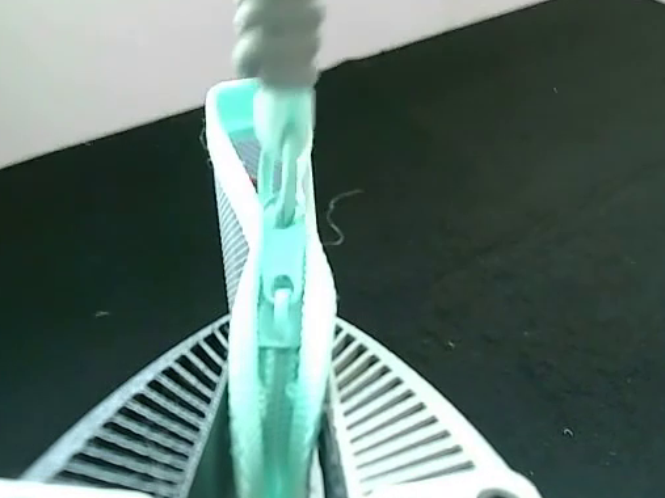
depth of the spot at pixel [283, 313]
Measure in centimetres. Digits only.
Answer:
11.4
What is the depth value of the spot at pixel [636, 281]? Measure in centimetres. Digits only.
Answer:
42.3
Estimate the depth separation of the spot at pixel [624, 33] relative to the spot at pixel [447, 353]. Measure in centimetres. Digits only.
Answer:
29.1
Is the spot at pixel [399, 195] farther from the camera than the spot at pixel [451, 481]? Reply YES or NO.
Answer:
YES
